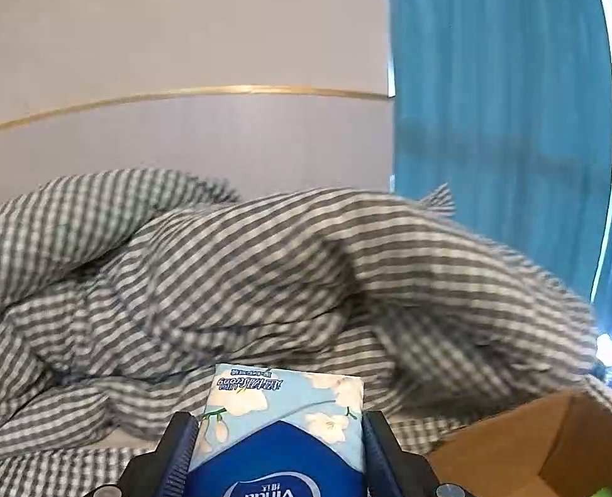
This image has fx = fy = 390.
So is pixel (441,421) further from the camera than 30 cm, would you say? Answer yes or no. Yes
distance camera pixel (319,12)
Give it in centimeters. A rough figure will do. Around 122 cm
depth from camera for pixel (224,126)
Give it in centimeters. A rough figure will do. Around 126 cm
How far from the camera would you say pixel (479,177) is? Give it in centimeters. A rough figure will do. Around 160 cm
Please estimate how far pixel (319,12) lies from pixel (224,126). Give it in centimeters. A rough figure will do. Around 55 cm
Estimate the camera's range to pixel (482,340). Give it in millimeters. Around 429 mm
